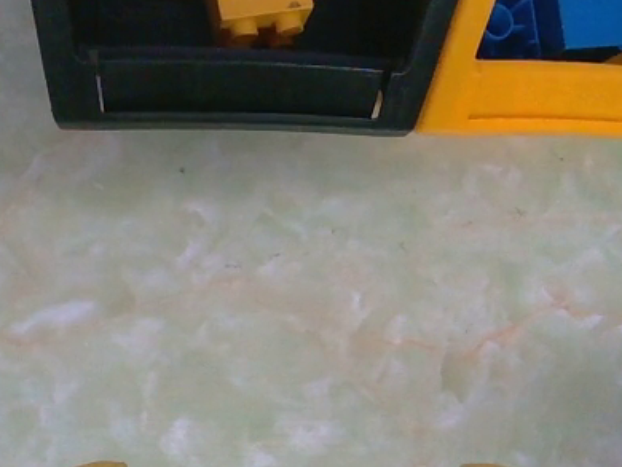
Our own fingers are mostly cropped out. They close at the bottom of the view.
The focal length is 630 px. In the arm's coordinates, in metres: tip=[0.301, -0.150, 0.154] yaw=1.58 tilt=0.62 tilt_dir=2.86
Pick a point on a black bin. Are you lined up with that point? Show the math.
Black bin: pixel (236, 93)
Where the gripper would land, going straight down: (217, 369)
Gap right in the picture: about 0.000 m
Gap up in the picture: about 0.091 m
Picture right, in the arm's axes = (cos(yaw), sin(yaw)) = (cos(1.58), sin(1.58)) = (-0.009, 1.000)
Picture up, in the arm's axes = (-sin(yaw), cos(yaw)) = (-1.000, -0.009)
Move = gap right * picture right + gap up * picture up = 0.000 * (-0.009, 1.000) + 0.091 * (-1.000, -0.009) = (-0.091, -0.001) m
Target = tip + move = (0.301, -0.150) + (-0.091, -0.001) = (0.210, -0.151) m
Distance to move = sqrt((-0.091)^2 + (-0.001)^2) = 0.091 m
Lined up (within 0.02 m)? 0.091 >= 0.02, so no
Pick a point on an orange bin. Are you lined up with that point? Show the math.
Orange bin: pixel (573, 125)
Where the gripper would land, going straight down: (217, 369)
Gap right in the picture: about 0.123 m
Gap up in the picture: about 0.091 m
Picture right, in the arm's axes = (cos(yaw), sin(yaw)) = (cos(1.58), sin(1.58)) = (-0.009, 1.000)
Picture up, in the arm's axes = (-sin(yaw), cos(yaw)) = (-1.000, -0.009)
Move = gap right * picture right + gap up * picture up = 0.123 * (-0.009, 1.000) + 0.091 * (-1.000, -0.009) = (-0.092, 0.122) m
Target = tip + move = (0.301, -0.150) + (-0.092, 0.122) = (0.209, -0.028) m
Distance to move = sqrt((-0.092)^2 + 0.122^2) = 0.153 m
Lined up (within 0.02 m)? 0.153 >= 0.02, so no
